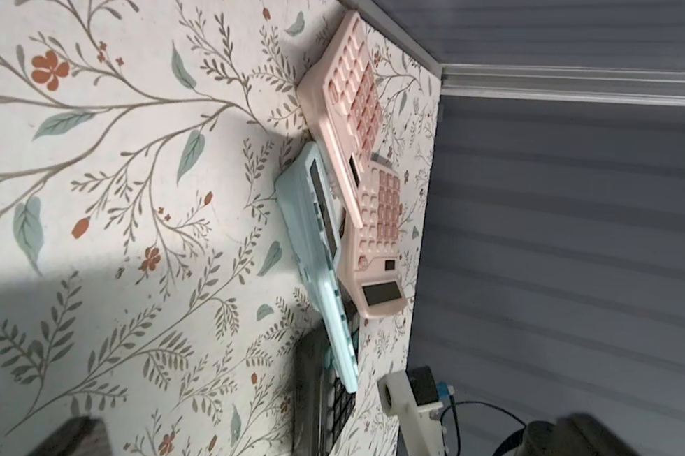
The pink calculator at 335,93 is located 289 millimeters from the end effector's fingertips.
